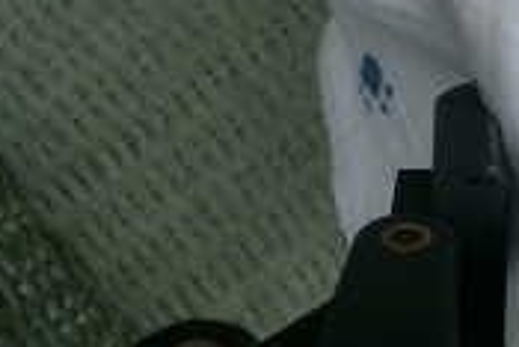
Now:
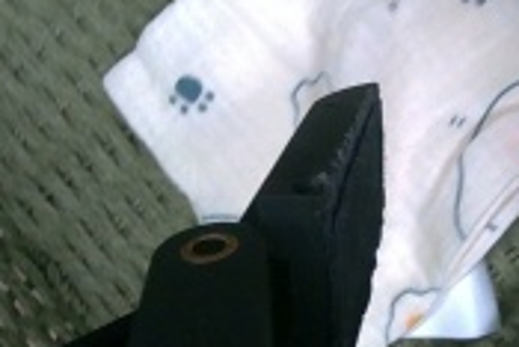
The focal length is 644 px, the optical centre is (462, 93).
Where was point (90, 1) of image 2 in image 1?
[98, 30]
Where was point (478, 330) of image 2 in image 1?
hidden
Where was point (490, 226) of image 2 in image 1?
hidden
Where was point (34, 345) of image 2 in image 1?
[53, 312]
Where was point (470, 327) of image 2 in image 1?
hidden
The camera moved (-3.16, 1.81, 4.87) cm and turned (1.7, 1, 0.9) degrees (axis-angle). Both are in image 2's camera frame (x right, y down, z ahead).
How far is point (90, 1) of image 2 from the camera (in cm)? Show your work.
Match in image 1: (98, 30)
Lens distortion: small
Without the rotation = (98, 30) rotated by (-1.7, -1, -0.9) degrees = (83, 55)
Shift in y = 55 - 1 = 54 px
Pixels from centre = 55 - 93 = -38 px
Depth = (focal length * move down - pixels from centre * move ahead) / shift = (644 * 1.81 - (-38) * 4.87) / 54 = (1165.64 - (-185.06)) / 54 = 1350.7 / 54 = 25.0 cm
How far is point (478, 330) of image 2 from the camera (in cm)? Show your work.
Match in image 1: hidden, so can't triangulate
Estimated depth ~ 24.5 cm
